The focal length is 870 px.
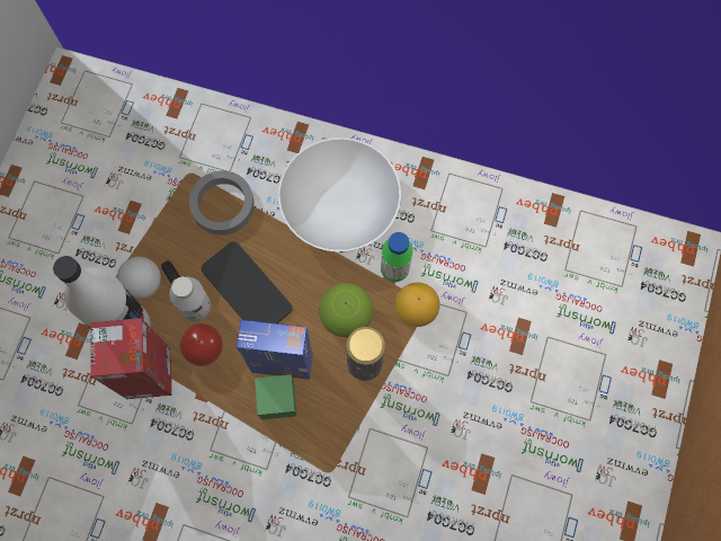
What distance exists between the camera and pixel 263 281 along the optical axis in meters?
1.358

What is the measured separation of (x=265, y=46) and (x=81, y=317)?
136.4 centimetres

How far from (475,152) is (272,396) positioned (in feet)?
3.864

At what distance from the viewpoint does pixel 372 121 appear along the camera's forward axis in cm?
227.1

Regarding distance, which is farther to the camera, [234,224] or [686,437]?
[234,224]

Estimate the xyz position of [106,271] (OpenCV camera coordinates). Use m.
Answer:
(-0.346, 0.001, 1.168)

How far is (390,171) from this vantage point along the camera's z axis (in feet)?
4.489

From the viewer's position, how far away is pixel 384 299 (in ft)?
4.458

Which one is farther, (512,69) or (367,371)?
(512,69)

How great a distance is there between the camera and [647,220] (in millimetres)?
1401

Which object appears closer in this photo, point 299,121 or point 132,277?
point 132,277

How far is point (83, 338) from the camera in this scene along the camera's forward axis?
1337mm

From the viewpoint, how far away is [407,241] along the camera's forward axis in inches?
49.39

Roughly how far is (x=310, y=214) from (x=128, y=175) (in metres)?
0.311

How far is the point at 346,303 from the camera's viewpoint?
1275 mm

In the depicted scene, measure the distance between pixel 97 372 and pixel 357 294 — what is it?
0.390m

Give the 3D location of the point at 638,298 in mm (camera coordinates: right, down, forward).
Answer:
(427, 43, 1363)

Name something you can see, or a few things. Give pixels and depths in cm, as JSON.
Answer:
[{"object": "can", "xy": [365, 353], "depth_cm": 119.7}, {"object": "box", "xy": [275, 348], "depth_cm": 115.2}, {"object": "bottle", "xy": [96, 293], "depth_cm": 112.6}]
